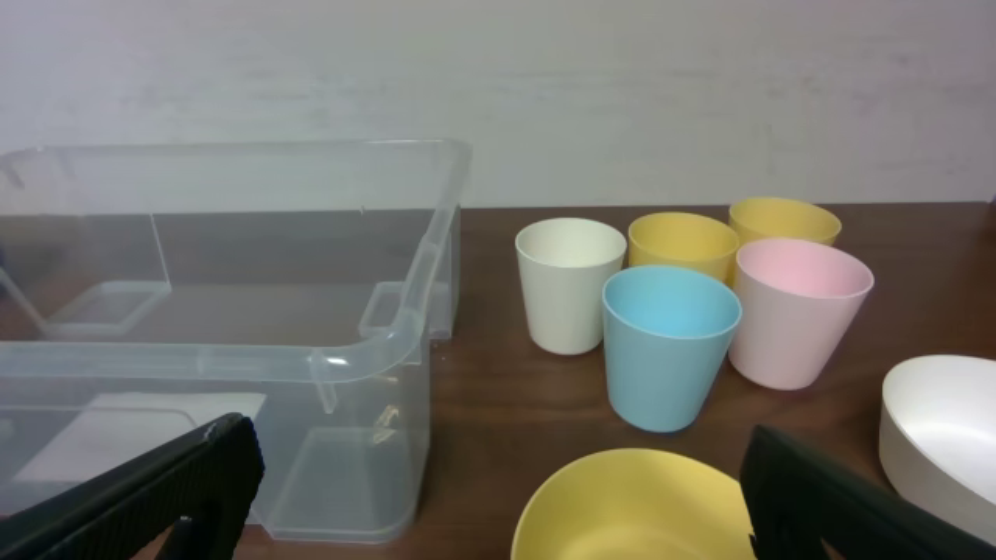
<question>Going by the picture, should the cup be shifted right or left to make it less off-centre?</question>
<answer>left</answer>
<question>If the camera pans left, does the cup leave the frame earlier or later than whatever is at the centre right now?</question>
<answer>earlier</answer>
